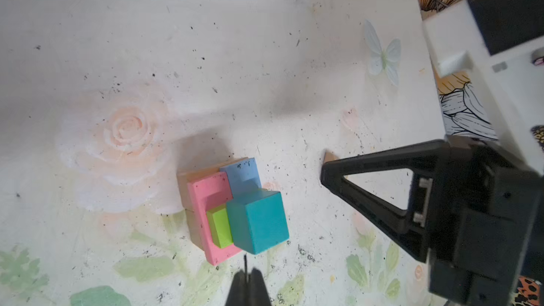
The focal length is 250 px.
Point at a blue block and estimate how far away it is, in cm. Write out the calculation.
Position in the image: (256, 212)
Edges: (230, 227), (285, 216)
Size in the image = sqrt((285 - 230)**2 + (227 - 216)**2) = 56 px
Real size ~ 3.8 cm
Distance from the camera = focal length * real size / size in the image = 250 * 3.8 / 56 = 17.0 cm
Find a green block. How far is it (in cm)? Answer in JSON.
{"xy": [217, 215], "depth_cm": 17.6}
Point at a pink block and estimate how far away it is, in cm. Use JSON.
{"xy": [209, 190], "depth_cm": 18.9}
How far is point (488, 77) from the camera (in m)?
0.125
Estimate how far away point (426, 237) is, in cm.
14.5
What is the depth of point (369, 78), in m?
0.385
